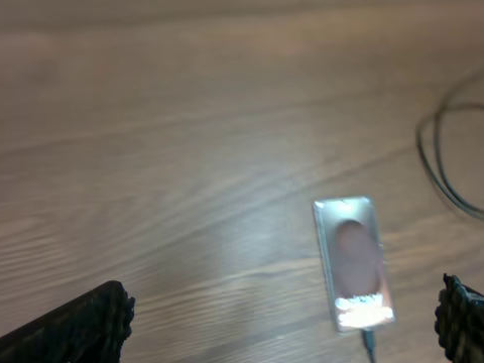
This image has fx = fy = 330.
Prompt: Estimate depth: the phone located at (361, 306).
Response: 0.406 metres

